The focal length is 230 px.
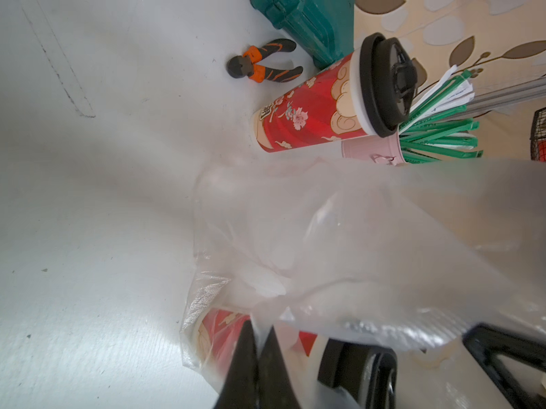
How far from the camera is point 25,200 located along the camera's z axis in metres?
0.155

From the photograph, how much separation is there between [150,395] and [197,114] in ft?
0.916

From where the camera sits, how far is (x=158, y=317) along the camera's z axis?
0.731 ft

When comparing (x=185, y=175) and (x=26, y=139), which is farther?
(x=185, y=175)

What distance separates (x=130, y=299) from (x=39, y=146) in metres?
0.139

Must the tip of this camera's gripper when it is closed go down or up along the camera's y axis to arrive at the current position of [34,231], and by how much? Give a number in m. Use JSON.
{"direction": "up", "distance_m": 0.031}

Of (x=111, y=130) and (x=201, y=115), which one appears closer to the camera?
(x=111, y=130)

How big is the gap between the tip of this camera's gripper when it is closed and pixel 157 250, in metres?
0.170

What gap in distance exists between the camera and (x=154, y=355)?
0.220 meters

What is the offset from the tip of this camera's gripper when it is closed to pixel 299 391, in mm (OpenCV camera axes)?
(20, 41, 25)

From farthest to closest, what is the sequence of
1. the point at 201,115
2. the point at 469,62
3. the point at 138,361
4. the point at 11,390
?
the point at 469,62, the point at 201,115, the point at 138,361, the point at 11,390

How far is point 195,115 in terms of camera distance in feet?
0.852

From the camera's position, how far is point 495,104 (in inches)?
26.88

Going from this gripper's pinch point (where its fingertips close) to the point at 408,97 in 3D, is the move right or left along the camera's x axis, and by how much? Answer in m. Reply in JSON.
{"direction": "right", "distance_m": 0.142}

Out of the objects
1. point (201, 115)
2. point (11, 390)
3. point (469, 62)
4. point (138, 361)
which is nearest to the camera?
point (11, 390)

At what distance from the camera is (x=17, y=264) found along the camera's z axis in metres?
0.152

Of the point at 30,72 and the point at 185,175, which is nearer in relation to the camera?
the point at 30,72

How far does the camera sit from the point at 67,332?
0.560 feet

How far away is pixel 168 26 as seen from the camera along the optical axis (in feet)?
0.783

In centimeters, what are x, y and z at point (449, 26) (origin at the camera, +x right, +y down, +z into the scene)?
(39.1, -37.3, 53.8)

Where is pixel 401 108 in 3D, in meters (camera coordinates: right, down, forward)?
(0.118, -0.084, 0.221)

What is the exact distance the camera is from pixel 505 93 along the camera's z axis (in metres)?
0.665

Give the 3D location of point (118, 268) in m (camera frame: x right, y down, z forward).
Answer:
(-0.141, 0.054, 0.198)

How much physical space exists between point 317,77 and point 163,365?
32.2 centimetres

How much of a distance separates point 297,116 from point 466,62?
62.8 centimetres

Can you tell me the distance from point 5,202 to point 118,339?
13.5 centimetres
